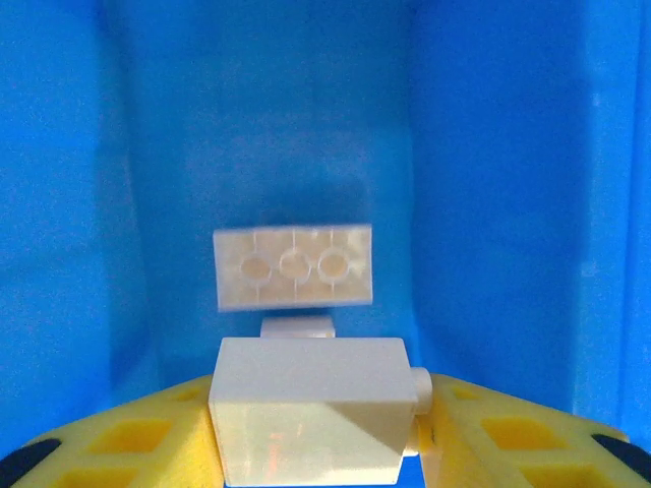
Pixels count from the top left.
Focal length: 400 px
[INFO] closest between pixel x=186, y=147 and the blue tray at x=509, y=153: The blue tray at x=509, y=153.
[INFO] distance camera to pixel x=566, y=25: 8 cm.
[INFO] estimated depth of pixel x=108, y=15: 16 cm.
